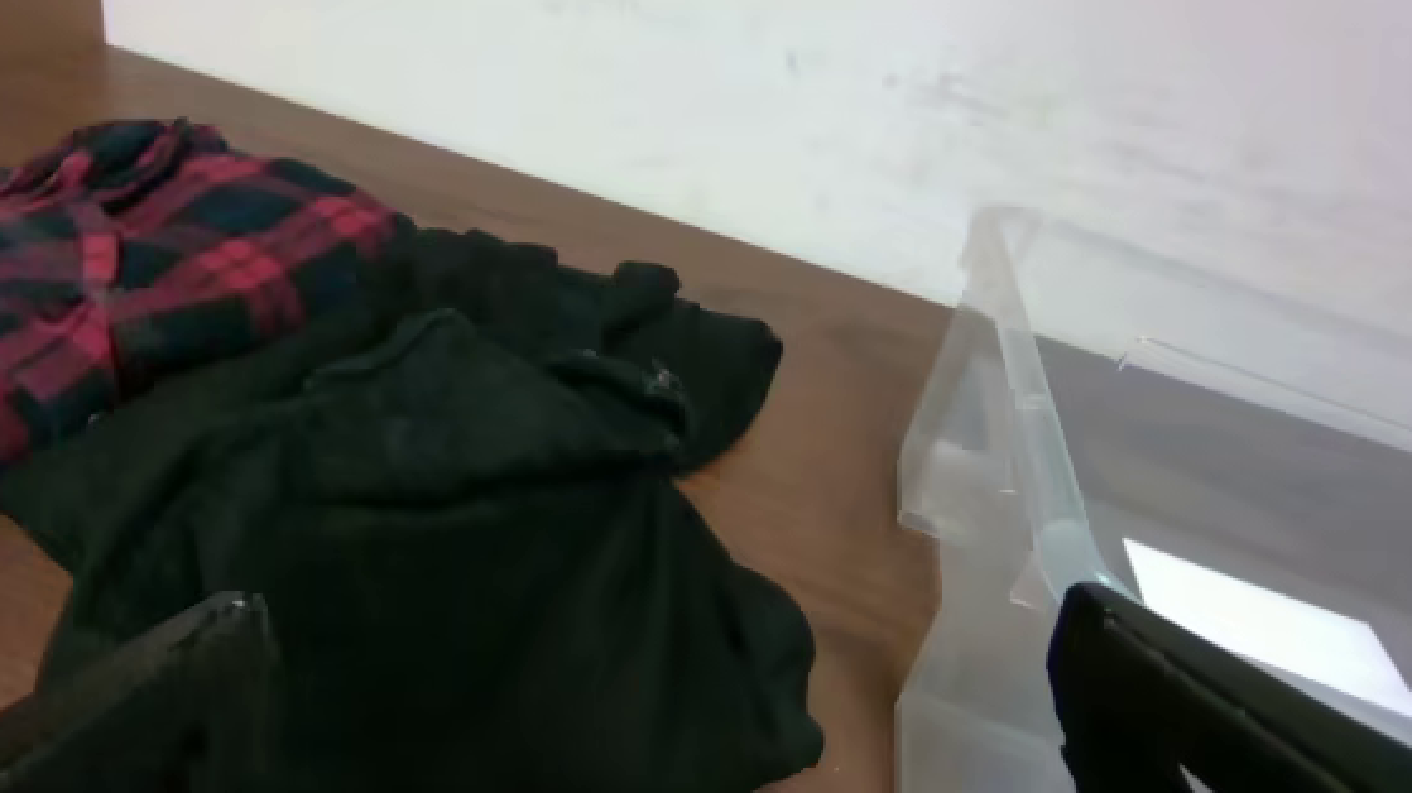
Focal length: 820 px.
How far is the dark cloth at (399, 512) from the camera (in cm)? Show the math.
Real span ≈ 22.4 cm
Edges: (6, 512), (693, 512)
Span in the image = 693 - 6 = 687 px
Depth = focal length * real span / span in the image = 820 * 22.4 / 687 = 26.7 cm
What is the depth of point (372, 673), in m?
0.22
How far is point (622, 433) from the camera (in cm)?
29.4
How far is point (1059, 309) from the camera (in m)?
0.40
